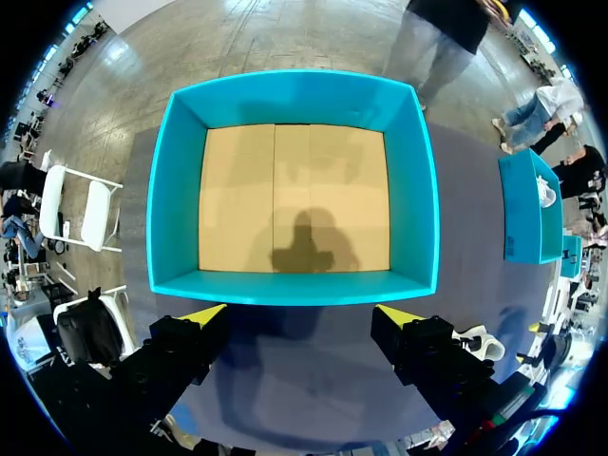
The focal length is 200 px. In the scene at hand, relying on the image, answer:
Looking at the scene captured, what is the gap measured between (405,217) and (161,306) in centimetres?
51.1

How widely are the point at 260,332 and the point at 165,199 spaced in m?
0.284

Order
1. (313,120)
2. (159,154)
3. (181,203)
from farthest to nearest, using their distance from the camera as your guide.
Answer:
(313,120)
(181,203)
(159,154)

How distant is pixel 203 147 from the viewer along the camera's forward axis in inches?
13.32

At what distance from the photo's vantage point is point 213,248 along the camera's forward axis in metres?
0.339

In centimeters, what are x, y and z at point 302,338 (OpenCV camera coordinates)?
(0.0, 20.1, 34.5)

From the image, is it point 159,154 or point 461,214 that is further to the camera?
point 461,214

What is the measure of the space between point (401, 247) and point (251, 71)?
1563 mm

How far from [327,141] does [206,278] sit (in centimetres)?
31.4

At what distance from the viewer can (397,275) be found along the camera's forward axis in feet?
0.947

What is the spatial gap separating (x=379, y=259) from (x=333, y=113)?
0.894ft

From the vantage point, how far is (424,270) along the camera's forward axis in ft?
0.752

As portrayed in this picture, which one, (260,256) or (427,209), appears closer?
(427,209)

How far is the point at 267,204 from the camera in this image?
34.2cm

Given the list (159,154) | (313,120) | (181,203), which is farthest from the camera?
(313,120)

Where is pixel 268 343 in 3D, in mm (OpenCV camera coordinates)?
(-66, 215, 344)

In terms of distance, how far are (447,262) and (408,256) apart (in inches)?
6.73

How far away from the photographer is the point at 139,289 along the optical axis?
0.345 metres

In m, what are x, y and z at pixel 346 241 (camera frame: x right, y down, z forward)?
(0.076, 0.016, 0.343)

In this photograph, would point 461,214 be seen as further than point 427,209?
Yes

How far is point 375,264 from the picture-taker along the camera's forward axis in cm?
34.2

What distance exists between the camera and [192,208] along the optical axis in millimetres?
317

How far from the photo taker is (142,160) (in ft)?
1.120
